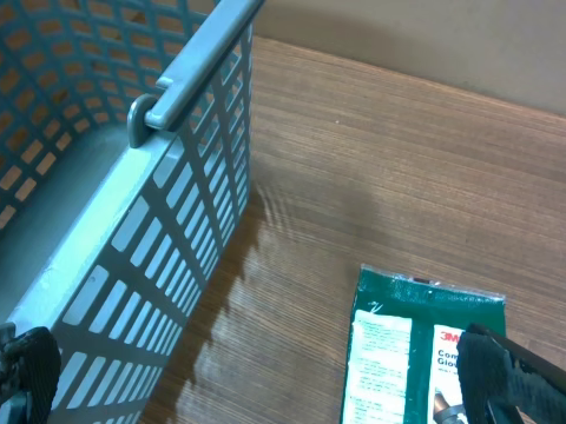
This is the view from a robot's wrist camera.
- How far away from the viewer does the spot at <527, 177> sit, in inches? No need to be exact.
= 18
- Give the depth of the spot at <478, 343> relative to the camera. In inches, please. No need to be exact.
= 3
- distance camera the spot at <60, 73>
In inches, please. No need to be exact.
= 15
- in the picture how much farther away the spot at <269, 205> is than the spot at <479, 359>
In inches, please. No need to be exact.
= 14
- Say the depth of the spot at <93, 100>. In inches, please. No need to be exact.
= 17
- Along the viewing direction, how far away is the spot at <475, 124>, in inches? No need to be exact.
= 19
